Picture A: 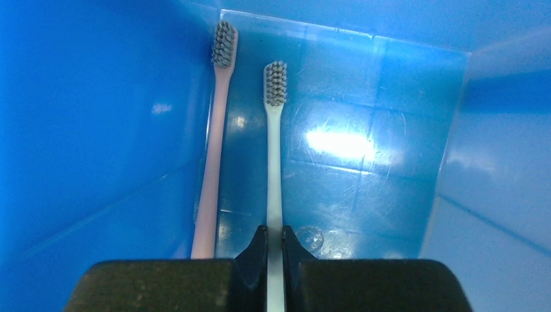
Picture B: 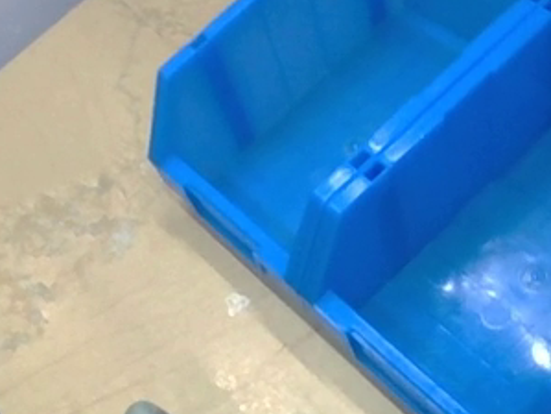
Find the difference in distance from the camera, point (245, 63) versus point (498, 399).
0.076 m
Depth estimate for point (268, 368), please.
0.515 m
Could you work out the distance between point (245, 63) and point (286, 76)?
0.046 m
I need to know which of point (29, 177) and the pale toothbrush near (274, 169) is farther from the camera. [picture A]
the pale toothbrush near (274, 169)
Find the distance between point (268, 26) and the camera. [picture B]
0.546 m
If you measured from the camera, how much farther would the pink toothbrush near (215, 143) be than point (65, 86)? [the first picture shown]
0.079 m
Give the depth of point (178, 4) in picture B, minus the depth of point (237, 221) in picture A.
0.547 m
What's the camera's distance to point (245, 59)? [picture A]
0.141 m
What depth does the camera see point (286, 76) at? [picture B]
0.587 m
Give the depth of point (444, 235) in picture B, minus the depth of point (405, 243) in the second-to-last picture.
0.374 m
